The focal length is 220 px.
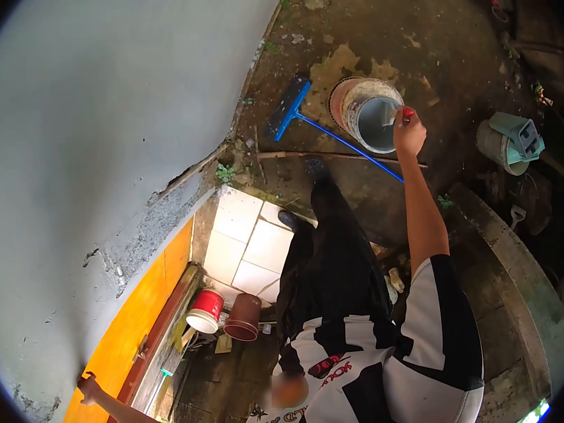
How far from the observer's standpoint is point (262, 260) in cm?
169.4

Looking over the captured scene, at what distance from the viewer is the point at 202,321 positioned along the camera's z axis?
5.613 ft

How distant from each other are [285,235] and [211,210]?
563mm

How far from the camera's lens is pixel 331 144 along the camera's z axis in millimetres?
1191

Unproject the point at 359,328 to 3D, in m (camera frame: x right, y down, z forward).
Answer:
(0.159, 0.243, 0.383)

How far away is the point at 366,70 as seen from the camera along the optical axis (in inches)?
36.72

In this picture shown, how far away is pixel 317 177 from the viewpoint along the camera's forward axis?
127.9 cm

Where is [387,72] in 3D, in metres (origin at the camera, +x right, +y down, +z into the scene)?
(0.584, -0.768, 0.919)

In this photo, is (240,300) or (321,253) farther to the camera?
(240,300)

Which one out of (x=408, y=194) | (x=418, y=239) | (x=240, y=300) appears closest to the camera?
(x=418, y=239)

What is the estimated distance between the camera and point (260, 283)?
6.203 feet

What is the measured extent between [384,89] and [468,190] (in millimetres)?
830

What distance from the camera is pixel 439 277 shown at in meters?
1.740

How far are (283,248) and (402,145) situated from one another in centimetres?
121.9

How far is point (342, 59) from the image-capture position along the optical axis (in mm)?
912

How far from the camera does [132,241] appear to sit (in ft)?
1.893

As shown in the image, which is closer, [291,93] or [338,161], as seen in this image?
[291,93]

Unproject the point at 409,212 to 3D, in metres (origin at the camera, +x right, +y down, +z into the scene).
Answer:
(0.278, 0.003, 0.417)

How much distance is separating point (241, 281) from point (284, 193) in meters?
1.039

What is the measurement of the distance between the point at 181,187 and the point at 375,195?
117.0 centimetres

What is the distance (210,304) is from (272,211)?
1.192 m

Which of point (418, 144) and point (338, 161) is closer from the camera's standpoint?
point (418, 144)

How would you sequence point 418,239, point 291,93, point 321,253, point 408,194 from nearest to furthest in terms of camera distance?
point 418,239 < point 408,194 < point 321,253 < point 291,93
